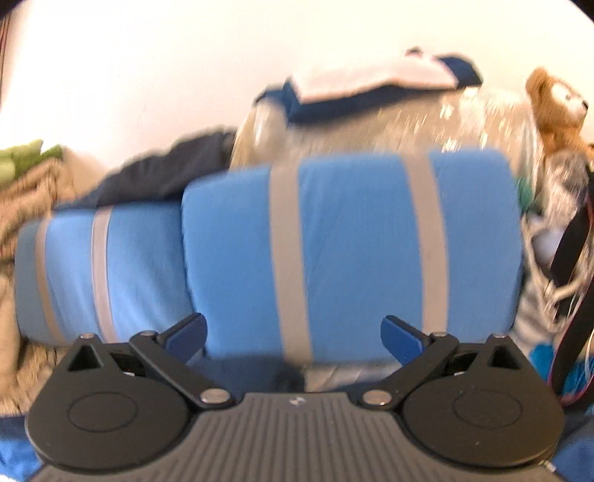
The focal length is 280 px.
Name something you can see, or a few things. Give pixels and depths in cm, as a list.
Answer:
- dark navy hump [252, 374]: 37.7 cm
- pale wall [149, 73]: 63.0 cm

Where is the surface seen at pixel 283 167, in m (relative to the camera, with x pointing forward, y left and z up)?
(0.446, 0.024, 0.142)

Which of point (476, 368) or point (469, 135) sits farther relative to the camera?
point (469, 135)

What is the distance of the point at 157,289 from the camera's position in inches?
18.40

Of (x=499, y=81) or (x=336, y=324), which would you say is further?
(x=499, y=81)

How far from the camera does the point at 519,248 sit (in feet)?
1.184

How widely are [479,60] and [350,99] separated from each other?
48.3cm

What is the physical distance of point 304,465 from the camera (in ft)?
0.124

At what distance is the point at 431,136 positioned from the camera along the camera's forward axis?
0.461 m

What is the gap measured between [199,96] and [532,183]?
0.844 m

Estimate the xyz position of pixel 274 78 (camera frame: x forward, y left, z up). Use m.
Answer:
(0.615, 0.061, 0.448)

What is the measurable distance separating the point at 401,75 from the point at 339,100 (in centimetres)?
12.8

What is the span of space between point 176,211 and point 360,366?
43.6 centimetres

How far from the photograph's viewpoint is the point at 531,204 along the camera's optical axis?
381 mm

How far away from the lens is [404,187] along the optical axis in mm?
389

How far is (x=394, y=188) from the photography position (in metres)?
0.391

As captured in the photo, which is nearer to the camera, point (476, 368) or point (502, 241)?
point (476, 368)

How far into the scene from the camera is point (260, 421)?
49 mm
